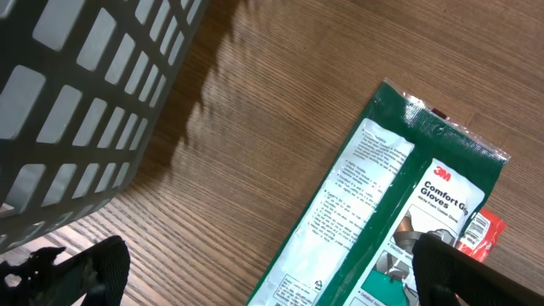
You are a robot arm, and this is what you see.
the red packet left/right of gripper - Right
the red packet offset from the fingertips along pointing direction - 4.9 in
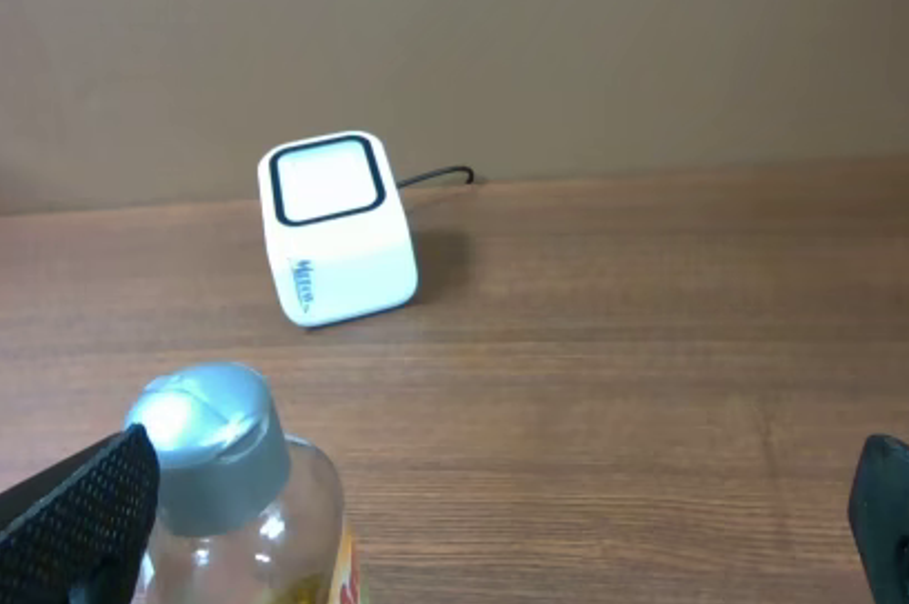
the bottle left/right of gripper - Left
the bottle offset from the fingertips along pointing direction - 1.5 in
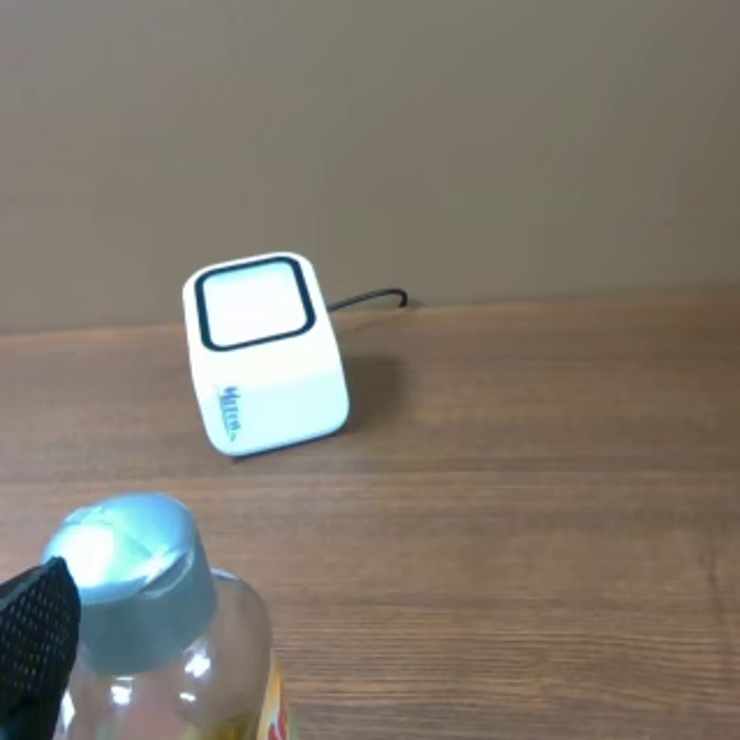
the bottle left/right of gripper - Left
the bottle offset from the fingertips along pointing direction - 1.5 in
